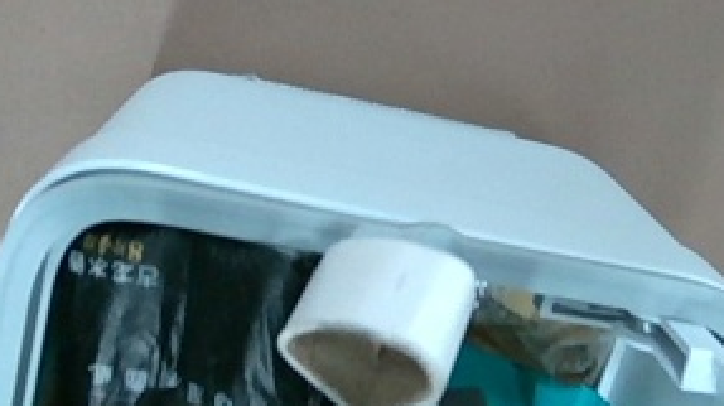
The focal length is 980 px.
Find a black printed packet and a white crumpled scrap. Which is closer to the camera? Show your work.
Black printed packet: pixel (180, 366), depth ≈ 17.1 cm
White crumpled scrap: pixel (382, 334), depth ≈ 15.0 cm
Comparison: 15.0 < 17.1
Answer: white crumpled scrap
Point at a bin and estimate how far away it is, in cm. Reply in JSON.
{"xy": [321, 139], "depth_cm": 22.0}
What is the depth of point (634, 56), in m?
0.290
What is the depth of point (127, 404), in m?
0.171
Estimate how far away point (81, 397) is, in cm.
17.1
